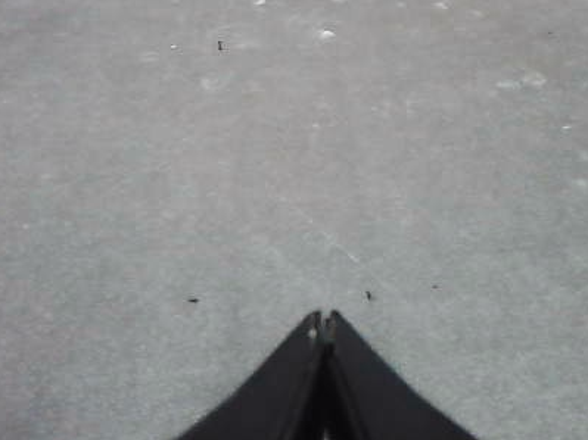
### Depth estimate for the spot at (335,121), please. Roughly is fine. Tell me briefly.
Depth: 387 mm.

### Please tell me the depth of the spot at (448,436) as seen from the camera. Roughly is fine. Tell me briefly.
That's 84 mm.

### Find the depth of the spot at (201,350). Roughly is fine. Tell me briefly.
Roughly 259 mm.

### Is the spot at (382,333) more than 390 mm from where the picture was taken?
nope

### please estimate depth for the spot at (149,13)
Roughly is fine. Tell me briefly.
Estimated at 521 mm.

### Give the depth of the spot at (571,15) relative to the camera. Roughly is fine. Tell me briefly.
494 mm.

